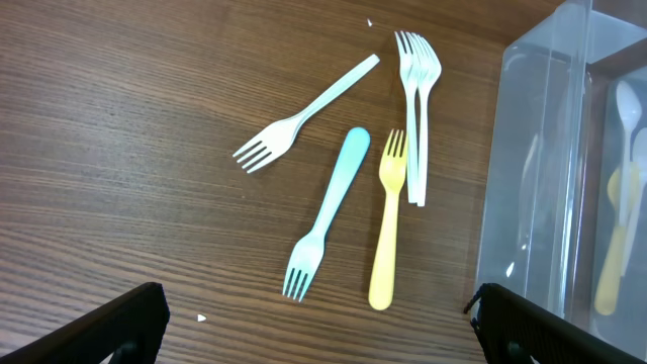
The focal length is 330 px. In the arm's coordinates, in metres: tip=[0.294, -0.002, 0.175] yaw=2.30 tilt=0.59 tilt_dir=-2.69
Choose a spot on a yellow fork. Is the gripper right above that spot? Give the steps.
Yellow fork: at (394, 157)
Going straight down, the gripper lands at: (282, 245)
Gap right in the picture ≈ 0.101 m
Gap up in the picture ≈ 0.080 m
Picture right, in the arm's axes = (cos(yaw), sin(yaw)) = (cos(2.30), sin(2.30)) = (-0.666, 0.746)
Picture up, in the arm's axes = (-sin(yaw), cos(yaw)) = (-0.746, -0.666)
Move = gap right × picture right + gap up × picture up = 0.101 × (-0.666, 0.746) + 0.080 × (-0.746, -0.666) = (-0.127, 0.022) m
Target = tip + move = (0.294, -0.002) + (-0.127, 0.022) = (0.167, 0.020) m
Length of the move = √((-0.127)² + 0.022²) = 0.129 m
Lined up (within 0.02 m)? 0.129 ≥ 0.02, so no
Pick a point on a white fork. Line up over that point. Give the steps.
White fork: at (266, 147)
Going straight down, the gripper lands at: (282, 245)
Gap right in the picture ≈ -0.015 m
Gap up in the picture ≈ 0.083 m
Picture right, in the arm's axes = (cos(yaw), sin(yaw)) = (cos(2.30), sin(2.30)) = (-0.666, 0.746)
Picture up, in the arm's axes = (-sin(yaw), cos(yaw)) = (-0.746, -0.666)
Move = gap right × picture right + gap up × picture up = -0.015 × (-0.666, 0.746) + 0.083 × (-0.746, -0.666) = (-0.052, -0.066) m
Target = tip + move = (0.294, -0.002) + (-0.052, -0.066) = (0.242, -0.068) m
Length of the move = √((-0.052)² + (-0.066)²) = 0.084 m
Lined up to begin with (within 0.02 m)? 0.084 ≥ 0.02, so no
